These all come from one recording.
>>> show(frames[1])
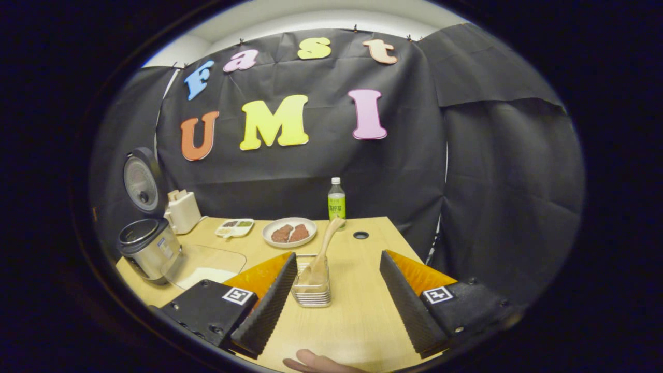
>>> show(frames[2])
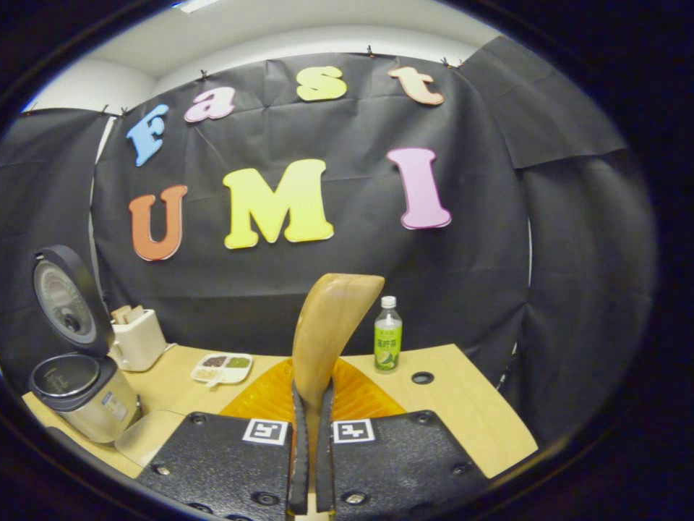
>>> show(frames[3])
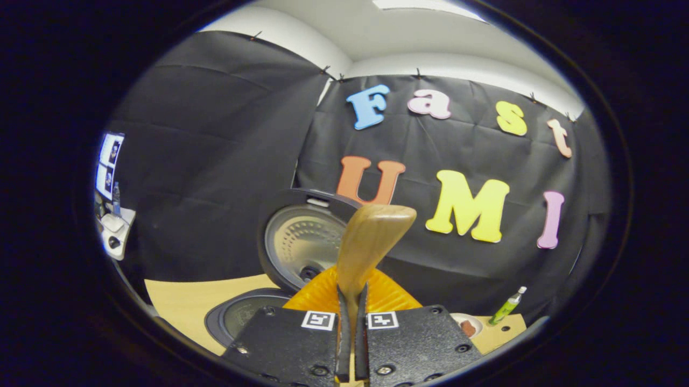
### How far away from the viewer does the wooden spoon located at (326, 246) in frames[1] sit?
It's roughly 30.0 centimeters from the lens.

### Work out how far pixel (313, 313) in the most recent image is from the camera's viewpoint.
Around 6.2 centimeters.

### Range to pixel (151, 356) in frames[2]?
Estimated at 44.1 centimeters.

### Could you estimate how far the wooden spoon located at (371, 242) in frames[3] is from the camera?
That's 8.6 centimeters.

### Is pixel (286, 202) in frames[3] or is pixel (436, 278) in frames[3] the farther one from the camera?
Pixel (436, 278) in frames[3] is farther.

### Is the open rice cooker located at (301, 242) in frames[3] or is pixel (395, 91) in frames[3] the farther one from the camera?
Pixel (395, 91) in frames[3] is deeper.

